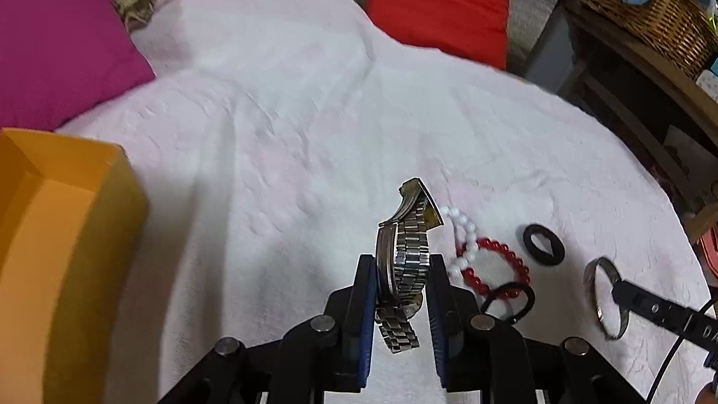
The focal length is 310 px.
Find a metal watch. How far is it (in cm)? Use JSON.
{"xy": [401, 253], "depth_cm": 11.2}
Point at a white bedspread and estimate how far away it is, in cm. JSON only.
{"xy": [282, 125], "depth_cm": 29.1}
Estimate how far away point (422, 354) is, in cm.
18.0
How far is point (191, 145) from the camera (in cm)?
23.8
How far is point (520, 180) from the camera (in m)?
0.33
